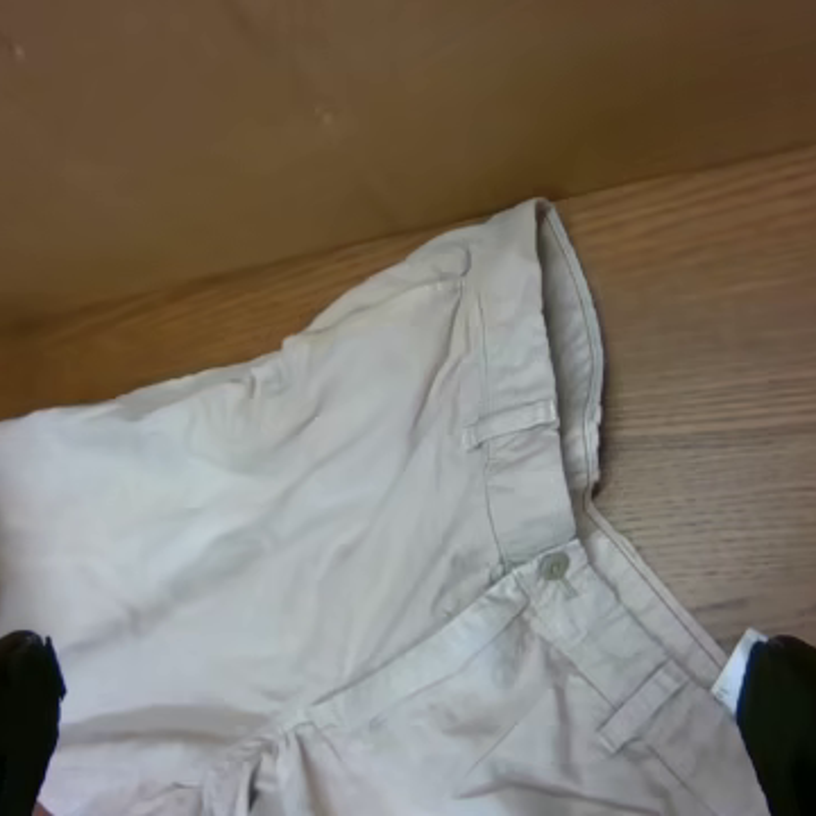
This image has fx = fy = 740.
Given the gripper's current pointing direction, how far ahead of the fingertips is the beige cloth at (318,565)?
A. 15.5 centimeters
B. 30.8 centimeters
B
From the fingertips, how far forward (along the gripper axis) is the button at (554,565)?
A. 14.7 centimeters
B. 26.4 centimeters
B
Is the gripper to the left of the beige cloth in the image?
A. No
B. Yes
A
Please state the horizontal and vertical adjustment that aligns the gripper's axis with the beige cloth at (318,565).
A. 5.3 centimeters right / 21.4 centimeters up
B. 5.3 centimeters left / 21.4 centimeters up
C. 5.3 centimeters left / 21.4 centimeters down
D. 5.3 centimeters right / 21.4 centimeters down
C
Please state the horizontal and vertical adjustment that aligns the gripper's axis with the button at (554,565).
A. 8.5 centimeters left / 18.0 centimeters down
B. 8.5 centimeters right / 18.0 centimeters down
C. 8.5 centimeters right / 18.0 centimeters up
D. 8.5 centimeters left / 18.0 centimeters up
B
